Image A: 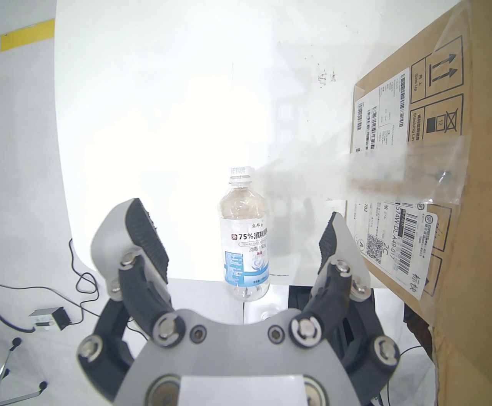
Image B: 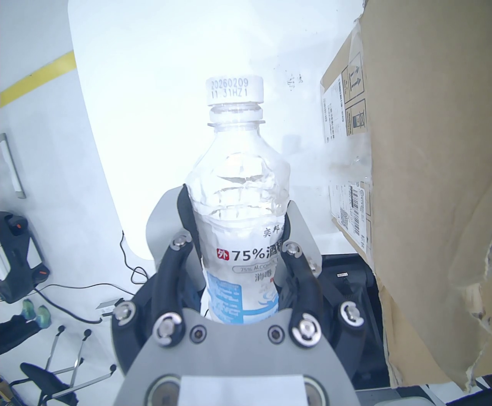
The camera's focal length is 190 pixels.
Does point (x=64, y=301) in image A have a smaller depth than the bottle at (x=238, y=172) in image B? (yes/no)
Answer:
No.
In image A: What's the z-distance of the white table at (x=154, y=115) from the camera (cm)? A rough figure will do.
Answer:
26 centimeters.
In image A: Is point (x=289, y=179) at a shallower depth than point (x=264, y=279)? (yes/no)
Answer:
No.
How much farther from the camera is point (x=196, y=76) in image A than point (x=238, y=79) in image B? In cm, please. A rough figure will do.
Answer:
16 centimeters.
